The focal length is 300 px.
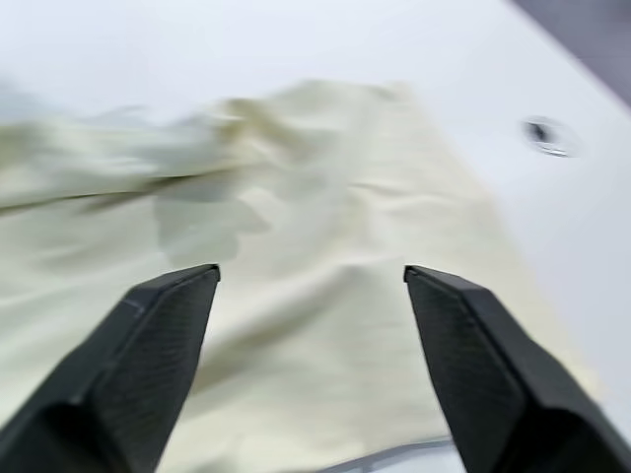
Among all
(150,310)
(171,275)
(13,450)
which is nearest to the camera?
(13,450)

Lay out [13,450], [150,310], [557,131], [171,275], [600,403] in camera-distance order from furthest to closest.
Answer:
[557,131]
[600,403]
[171,275]
[150,310]
[13,450]

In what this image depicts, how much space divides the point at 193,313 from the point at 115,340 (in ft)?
0.09

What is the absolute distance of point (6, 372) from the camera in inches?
6.56

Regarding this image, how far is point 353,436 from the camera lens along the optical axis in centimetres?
16.2

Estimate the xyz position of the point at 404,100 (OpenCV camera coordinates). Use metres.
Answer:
(0.097, -0.163, 0.323)

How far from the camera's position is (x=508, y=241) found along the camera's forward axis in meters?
0.24

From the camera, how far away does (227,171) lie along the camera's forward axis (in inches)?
9.79

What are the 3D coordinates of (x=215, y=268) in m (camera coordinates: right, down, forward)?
(-0.034, 0.006, 0.103)

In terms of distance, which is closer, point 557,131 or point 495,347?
point 495,347

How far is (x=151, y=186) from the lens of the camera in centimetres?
23.4

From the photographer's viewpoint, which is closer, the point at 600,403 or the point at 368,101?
the point at 600,403

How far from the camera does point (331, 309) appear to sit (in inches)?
7.62

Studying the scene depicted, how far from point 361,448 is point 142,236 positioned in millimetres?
196

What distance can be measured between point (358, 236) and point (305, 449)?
0.14m

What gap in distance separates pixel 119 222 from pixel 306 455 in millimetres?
195

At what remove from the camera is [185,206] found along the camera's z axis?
0.758 ft

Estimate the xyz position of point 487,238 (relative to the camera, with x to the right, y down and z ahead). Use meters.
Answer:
(0.139, -0.010, 0.241)

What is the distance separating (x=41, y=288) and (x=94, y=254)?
34 millimetres

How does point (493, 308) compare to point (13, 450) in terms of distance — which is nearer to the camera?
point (13, 450)

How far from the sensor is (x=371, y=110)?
30.7 cm

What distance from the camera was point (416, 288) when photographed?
9.5 cm

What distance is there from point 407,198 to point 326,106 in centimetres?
12.9
